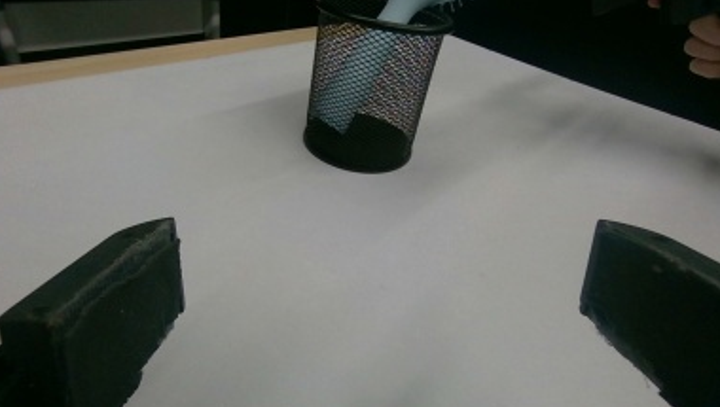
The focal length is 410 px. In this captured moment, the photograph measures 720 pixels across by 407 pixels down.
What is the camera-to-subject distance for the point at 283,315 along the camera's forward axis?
0.603 feet

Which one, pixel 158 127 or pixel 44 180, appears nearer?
pixel 44 180

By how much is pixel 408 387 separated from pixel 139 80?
317mm

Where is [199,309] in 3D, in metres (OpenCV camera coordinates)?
(-0.070, 0.047, 0.177)

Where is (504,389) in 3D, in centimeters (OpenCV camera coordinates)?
(6.2, 8.0, 17.7)

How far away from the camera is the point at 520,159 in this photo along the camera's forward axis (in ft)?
1.160

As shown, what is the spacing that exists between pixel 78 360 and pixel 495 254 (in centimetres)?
22.7

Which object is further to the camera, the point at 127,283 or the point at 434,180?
the point at 434,180

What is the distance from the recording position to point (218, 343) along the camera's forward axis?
0.166m

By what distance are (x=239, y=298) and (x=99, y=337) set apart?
12.9cm

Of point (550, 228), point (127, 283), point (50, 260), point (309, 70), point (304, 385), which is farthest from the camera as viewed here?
point (309, 70)

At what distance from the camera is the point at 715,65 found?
37.7cm

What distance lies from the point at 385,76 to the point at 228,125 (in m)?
0.128

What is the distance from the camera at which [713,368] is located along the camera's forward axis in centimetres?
6.5

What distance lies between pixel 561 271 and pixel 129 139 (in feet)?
0.938

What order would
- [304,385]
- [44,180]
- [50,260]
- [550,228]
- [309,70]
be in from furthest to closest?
[309,70], [550,228], [44,180], [50,260], [304,385]

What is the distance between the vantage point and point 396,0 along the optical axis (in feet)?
0.925

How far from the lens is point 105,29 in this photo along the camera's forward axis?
1474mm

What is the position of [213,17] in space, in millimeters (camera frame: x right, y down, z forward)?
(-625, -791, 1726)

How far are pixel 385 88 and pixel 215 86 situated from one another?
176mm

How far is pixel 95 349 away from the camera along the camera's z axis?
59mm

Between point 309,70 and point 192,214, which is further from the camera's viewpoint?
point 309,70

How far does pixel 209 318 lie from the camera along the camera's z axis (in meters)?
0.174
